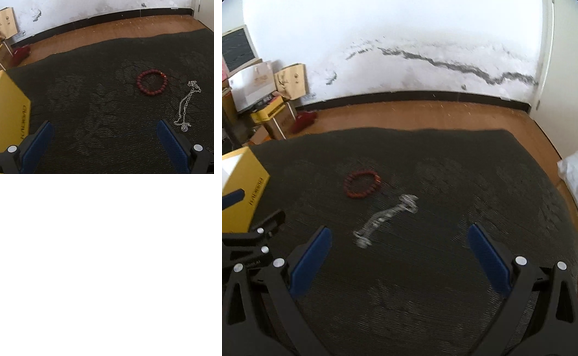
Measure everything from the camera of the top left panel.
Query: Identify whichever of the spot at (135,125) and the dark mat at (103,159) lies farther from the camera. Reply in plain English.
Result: Of the spot at (135,125) and the dark mat at (103,159), the more distant from the viewpoint is the spot at (135,125).
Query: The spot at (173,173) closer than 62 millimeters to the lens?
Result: No
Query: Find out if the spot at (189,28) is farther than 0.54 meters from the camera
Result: Yes
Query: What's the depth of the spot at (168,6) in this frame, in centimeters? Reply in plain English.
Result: The estimated depth of the spot at (168,6) from the camera is 130.7 centimeters.
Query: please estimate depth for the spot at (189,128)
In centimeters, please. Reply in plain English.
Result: The spot at (189,128) sits 19.0 centimeters from the camera.
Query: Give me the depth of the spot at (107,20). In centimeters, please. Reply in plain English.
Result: Looking through the camera, the spot at (107,20) is about 138.6 centimeters away.
